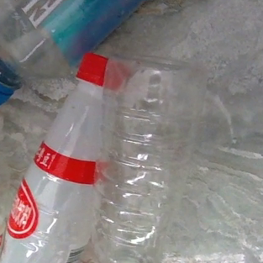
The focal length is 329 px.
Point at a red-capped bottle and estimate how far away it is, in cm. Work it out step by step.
Pixel: (51, 219)
Opposite edges: (19, 188), (94, 213)
Size in pixels = sqrt((94 - 19)^2 + (213 - 188)^2) = 79 px
Actual size: about 5.1 cm
Depth = focal length * actual size / size in pixels = 329 * 5.1 / 79 = 21.2 cm
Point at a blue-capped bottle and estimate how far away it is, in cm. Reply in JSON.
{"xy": [51, 17], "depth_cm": 17.4}
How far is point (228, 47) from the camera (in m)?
0.19
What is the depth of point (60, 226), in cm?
20.4
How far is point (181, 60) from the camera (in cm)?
20.2
